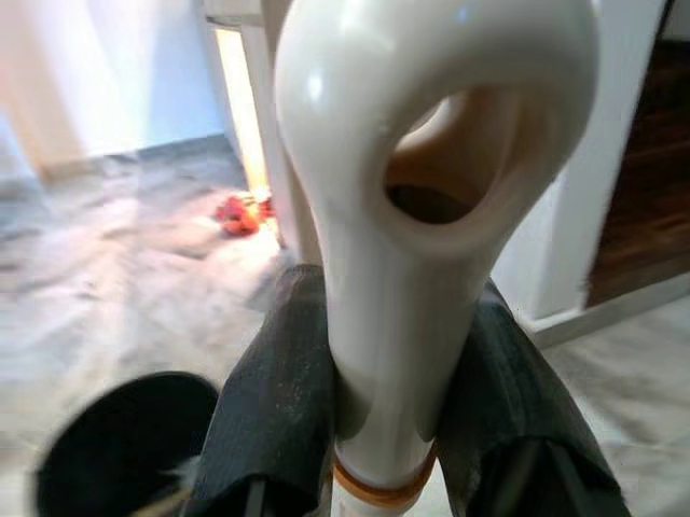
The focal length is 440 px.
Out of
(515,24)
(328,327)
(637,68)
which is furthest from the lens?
(637,68)

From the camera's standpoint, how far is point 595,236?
3.172 feet

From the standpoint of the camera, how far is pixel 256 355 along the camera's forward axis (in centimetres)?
6.6

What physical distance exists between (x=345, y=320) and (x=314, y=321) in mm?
11

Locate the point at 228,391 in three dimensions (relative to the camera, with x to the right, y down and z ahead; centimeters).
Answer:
(-1.7, 1.9, 6.2)

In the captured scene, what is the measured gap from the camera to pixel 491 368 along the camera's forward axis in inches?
2.57

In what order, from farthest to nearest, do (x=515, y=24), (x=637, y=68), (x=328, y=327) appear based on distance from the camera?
(x=637, y=68) → (x=328, y=327) → (x=515, y=24)

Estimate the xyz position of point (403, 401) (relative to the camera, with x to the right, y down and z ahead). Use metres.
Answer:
(0.008, 0.022, 0.066)

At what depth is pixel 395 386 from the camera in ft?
0.207

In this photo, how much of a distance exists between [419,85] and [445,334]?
32 mm

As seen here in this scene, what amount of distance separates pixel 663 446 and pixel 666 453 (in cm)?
1.5

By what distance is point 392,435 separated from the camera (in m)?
0.072

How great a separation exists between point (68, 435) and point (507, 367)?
84.7cm

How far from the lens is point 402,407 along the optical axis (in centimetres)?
6.7

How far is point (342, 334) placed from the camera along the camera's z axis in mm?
61

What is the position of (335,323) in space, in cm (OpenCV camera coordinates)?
(-0.2, 0.9, 6.2)

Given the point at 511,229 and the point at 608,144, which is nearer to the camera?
the point at 511,229

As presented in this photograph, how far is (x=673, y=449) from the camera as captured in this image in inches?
34.73

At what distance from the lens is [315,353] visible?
0.065m

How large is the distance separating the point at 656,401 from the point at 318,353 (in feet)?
3.822

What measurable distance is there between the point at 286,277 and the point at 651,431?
3.625 ft

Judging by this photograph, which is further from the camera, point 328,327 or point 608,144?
point 608,144
